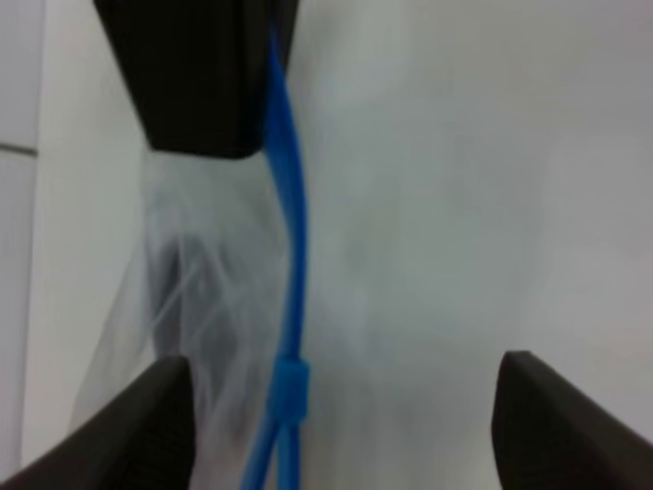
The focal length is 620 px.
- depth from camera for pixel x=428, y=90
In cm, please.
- 18.4 centimeters
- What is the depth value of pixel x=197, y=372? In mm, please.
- 260 millimeters
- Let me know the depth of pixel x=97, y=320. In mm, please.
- 313 millimeters
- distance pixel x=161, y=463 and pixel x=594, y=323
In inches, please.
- 4.2 inches
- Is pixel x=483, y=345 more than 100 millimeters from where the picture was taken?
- yep
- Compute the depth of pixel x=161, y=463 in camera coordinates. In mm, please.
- 102 millimeters
